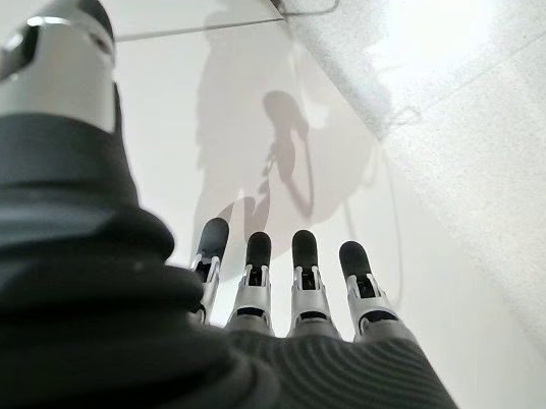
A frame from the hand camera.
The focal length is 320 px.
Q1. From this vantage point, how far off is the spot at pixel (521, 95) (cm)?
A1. 59.4 cm.

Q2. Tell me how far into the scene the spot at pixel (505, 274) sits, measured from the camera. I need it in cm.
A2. 79.2 cm.

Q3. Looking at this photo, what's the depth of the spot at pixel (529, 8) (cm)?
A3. 52.4 cm.

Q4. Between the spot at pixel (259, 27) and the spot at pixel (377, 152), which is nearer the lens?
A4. The spot at pixel (259, 27).

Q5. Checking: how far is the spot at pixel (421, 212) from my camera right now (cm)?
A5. 54.7 cm.

